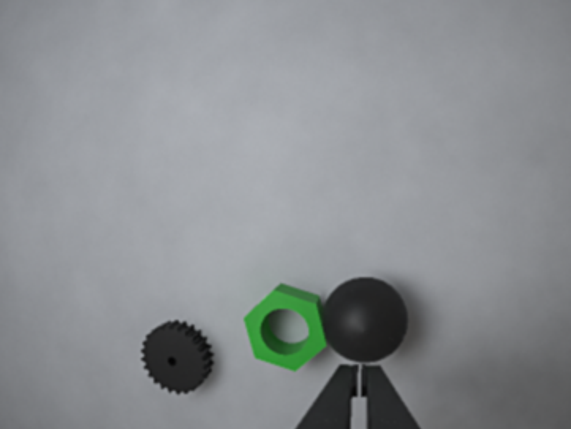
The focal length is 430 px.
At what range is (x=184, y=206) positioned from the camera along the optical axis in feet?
0.786

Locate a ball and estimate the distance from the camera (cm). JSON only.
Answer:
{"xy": [364, 320], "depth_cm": 18.1}

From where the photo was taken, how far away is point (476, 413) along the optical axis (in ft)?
0.697

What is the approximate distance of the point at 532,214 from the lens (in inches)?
8.07

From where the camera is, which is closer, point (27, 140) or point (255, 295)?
point (255, 295)

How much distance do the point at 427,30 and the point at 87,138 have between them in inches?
8.46

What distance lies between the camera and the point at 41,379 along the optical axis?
0.870ft

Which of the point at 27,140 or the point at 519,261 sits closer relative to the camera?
the point at 519,261

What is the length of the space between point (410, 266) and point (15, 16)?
33.8 centimetres

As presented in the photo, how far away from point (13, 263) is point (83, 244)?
0.071 meters

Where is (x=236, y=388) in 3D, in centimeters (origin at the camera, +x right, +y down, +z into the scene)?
(-3.2, 10.2, 23.7)

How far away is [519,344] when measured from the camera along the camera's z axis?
8.17 inches

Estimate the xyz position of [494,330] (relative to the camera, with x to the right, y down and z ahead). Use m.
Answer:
(0.114, 0.065, 0.210)

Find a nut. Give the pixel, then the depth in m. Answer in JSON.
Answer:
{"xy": [279, 347], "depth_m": 0.220}

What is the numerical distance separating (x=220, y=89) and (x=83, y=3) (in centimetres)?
13.2

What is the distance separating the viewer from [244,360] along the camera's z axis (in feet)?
0.774

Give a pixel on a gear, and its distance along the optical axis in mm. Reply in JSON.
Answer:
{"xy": [177, 356], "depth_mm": 228}

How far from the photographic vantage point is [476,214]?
21.1 cm

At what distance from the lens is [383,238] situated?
0.220 meters
